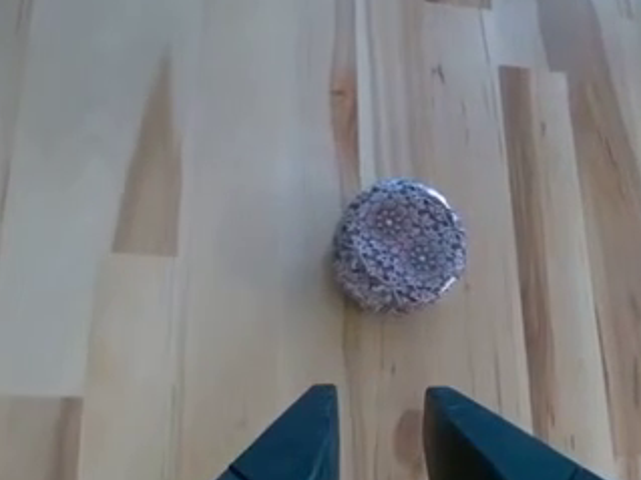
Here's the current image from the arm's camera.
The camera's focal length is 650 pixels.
How wide must the gripper open to fit around the round holder @ [400, 233]? (in cm) A rough figure will do. Write numbers in words.
Six centimetres.

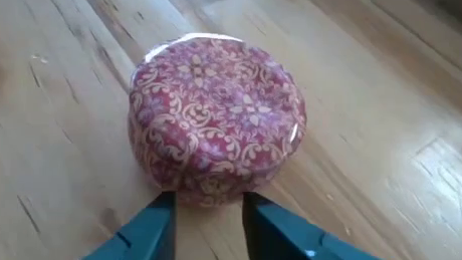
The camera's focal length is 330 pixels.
How wide must the gripper open to fit around the pink round holder @ [219, 117]? (in cm) A rough figure will do. Write numbers in words.
Six centimetres.

